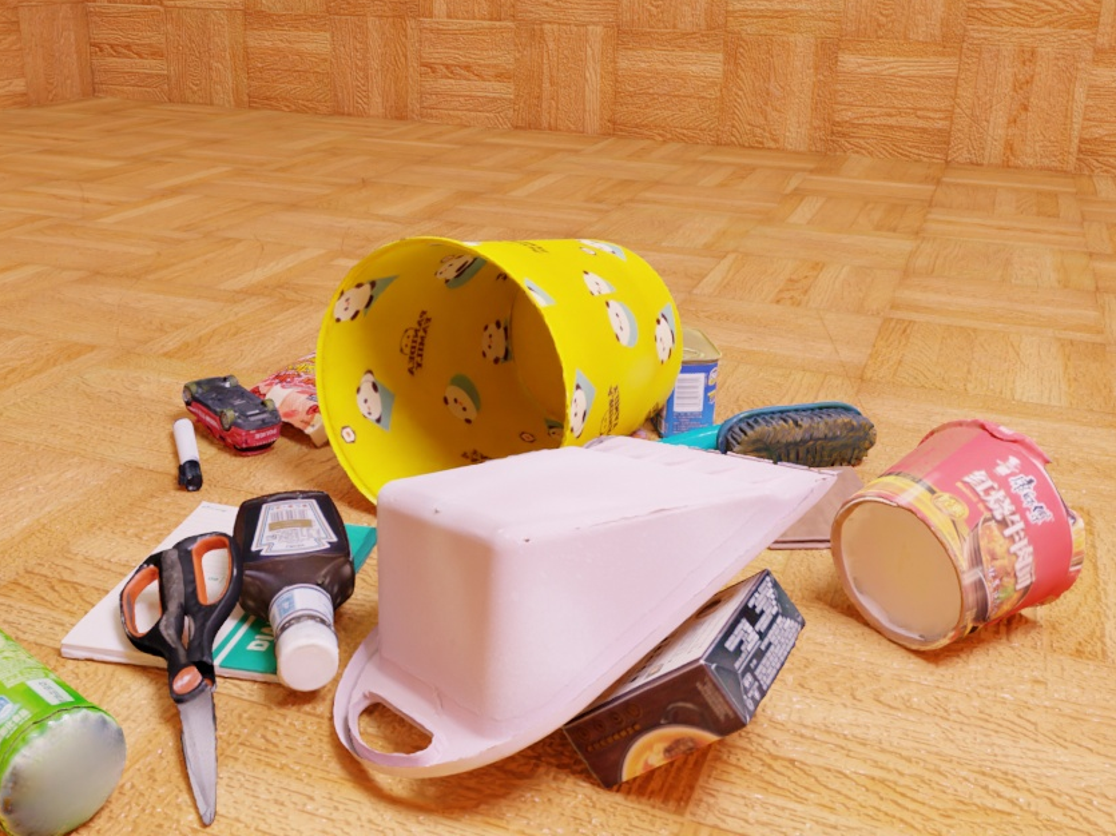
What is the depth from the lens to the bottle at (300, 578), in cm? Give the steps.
Edge pixels: (288, 491), (307, 691)
Real span across the view ≈ 13.2 cm
Span in the image = sqrt((307 - 288)^2 + (691 - 491)^2) = 201 px
Focal length ≈ 1230 px
Distance = focal length * real span / span in the image = 1230 * 13.2 / 201 = 80.8 cm
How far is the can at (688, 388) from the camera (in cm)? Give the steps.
Edge pixels: (692, 327), (668, 436)
Real span across the view ≈ 10.5 cm
Span in the image = sqrt((692 - 668)^2 + (436 - 327)^2) = 112 px
Distance = focal length * real span / span in the image = 1230 * 10.5 / 112 = 115.3 cm
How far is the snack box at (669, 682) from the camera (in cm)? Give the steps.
Edge pixels: (596, 778), (796, 606)
Real span across the view ≈ 14.8 cm
Span in the image = sqrt((796 - 596)^2 + (778 - 606)^2) = 264 px
Distance = focal length * real span / span in the image = 1230 * 14.8 / 264 = 69.0 cm
